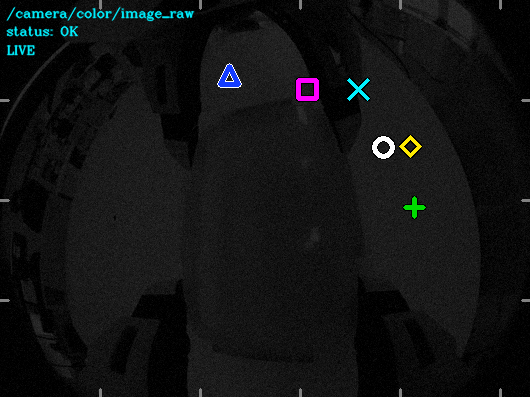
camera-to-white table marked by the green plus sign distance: 0.14 m
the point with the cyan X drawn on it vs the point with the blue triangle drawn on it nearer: The point with the cyan X drawn on it
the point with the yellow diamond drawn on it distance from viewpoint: 0.16 m
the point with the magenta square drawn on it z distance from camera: 0.23 m
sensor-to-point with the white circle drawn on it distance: 0.17 m
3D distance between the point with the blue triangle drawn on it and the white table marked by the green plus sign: 0.39 m
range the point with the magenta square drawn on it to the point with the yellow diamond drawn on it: 0.17 m
